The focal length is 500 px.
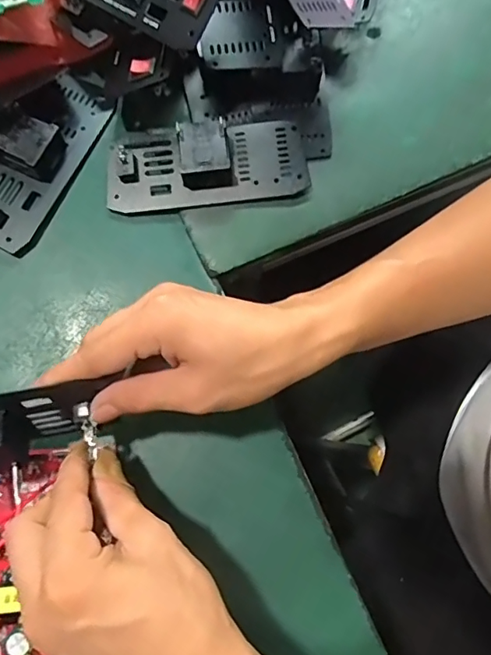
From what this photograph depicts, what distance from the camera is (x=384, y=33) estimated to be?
1.281ft

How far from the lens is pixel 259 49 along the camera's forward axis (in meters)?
0.35

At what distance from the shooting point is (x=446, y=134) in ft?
1.23

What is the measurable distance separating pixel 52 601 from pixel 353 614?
0.19 meters

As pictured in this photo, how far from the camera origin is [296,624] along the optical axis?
1.004 feet

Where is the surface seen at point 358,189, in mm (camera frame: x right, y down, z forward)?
(82, -101, 364)

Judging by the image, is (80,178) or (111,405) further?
(80,178)

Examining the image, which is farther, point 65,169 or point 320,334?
point 65,169

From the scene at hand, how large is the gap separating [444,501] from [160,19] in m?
0.44

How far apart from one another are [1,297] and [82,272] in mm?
55

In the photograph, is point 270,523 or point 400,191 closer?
point 270,523

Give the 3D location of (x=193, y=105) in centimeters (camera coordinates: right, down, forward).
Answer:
(-3.9, -16.6, 37.7)

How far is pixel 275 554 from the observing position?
0.32 m

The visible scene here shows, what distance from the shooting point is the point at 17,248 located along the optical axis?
34.8 centimetres

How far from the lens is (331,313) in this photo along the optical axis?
0.27m

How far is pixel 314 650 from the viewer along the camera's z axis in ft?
0.99

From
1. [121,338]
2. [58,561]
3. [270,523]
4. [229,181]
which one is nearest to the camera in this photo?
[58,561]

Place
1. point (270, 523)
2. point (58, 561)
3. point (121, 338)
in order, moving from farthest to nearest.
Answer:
point (270, 523) > point (121, 338) > point (58, 561)

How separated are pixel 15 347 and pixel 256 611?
22.7 centimetres

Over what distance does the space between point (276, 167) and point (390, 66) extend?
12.6 cm

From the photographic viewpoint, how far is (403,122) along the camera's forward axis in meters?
0.38

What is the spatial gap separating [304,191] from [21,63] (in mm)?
229

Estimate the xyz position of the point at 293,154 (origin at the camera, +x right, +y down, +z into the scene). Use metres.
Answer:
(0.035, -0.124, 0.361)
